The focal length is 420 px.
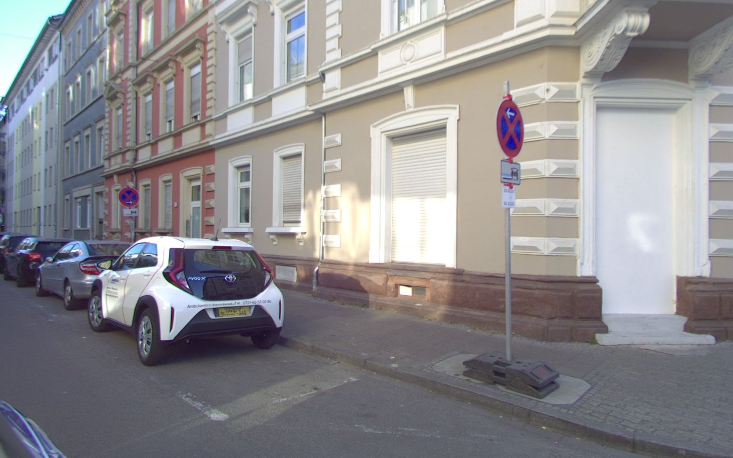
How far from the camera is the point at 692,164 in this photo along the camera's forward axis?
602 cm

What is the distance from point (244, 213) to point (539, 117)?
9.27 meters

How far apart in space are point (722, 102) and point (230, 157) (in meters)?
11.4

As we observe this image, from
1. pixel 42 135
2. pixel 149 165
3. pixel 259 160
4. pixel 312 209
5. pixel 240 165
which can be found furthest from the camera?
pixel 42 135

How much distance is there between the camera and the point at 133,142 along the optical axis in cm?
1854

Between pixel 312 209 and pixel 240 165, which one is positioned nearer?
pixel 312 209

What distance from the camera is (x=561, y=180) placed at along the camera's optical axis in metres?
5.94

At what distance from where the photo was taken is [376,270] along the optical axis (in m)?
8.11

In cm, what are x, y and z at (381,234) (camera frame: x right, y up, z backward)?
(29, -10, -819)

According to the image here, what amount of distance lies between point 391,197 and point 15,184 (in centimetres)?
5080

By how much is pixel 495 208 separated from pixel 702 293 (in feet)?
9.82

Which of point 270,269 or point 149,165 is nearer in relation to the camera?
point 270,269

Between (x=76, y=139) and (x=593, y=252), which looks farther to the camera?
(x=76, y=139)

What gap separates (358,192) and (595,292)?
4614mm

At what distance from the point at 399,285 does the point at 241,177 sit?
710cm

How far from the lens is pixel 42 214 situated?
1284 inches

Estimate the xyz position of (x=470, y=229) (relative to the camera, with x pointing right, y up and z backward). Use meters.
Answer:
(1.68, -0.01, -6.84)

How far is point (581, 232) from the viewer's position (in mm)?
5911

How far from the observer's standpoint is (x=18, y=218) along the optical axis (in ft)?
137

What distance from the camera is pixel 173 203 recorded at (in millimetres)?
15616

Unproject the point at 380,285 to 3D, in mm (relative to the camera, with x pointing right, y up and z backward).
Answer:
(265, -1035, -7993)

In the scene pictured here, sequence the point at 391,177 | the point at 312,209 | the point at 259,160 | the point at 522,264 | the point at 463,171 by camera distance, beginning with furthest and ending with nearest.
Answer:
the point at 259,160
the point at 312,209
the point at 391,177
the point at 463,171
the point at 522,264

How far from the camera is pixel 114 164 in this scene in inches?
780
